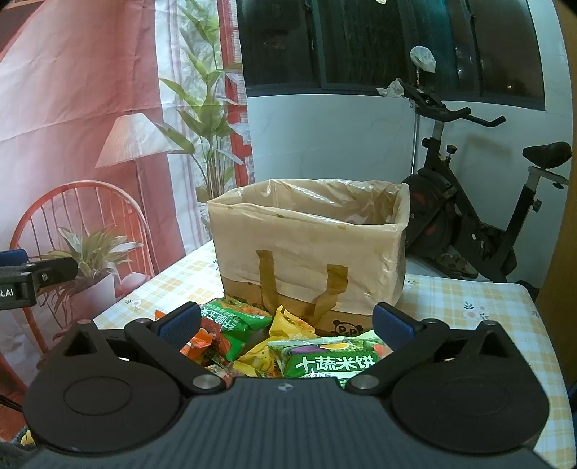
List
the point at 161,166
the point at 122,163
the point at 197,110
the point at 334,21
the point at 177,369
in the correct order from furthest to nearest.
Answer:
the point at 334,21 → the point at 197,110 → the point at 161,166 → the point at 122,163 → the point at 177,369

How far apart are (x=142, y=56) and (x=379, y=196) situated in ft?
2.272

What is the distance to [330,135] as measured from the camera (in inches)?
54.28

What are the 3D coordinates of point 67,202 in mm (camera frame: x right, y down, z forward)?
(-485, -80, 449)

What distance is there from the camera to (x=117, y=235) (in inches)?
22.99

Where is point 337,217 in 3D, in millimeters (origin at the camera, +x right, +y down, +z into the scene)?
(103, -41, 523)

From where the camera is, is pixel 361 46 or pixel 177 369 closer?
pixel 177 369

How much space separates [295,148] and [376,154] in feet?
1.746

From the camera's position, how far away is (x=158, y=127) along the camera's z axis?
2.069 feet

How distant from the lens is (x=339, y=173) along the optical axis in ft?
4.834

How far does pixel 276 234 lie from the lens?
1.221 feet

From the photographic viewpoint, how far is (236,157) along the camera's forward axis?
93.1 centimetres

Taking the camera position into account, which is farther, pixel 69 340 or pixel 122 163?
pixel 122 163

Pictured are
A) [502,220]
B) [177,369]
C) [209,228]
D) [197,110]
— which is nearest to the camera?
[177,369]

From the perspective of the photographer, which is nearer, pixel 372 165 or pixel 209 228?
pixel 209 228

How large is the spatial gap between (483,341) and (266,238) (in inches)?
13.17

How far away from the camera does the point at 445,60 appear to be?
1272 millimetres

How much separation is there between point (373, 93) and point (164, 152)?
1363mm

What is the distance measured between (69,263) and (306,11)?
5.739 feet

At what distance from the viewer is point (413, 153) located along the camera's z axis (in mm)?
1578

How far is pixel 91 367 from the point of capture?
0.050 meters

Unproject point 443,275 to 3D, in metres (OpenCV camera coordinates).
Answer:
(0.941, 0.219, 1.396)

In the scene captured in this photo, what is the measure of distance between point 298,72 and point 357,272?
143.0cm
